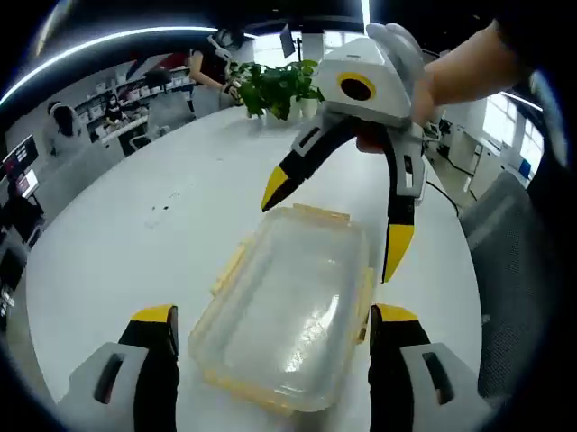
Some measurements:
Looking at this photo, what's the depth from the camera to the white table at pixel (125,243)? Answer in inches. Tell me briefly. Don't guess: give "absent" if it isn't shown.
Approximately 10.2 in.

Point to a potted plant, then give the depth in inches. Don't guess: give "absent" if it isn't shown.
(279,85), 20.8 in

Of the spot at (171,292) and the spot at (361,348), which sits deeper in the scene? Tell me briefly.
Looks like the spot at (171,292).

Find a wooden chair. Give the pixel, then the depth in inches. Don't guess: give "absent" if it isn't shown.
absent

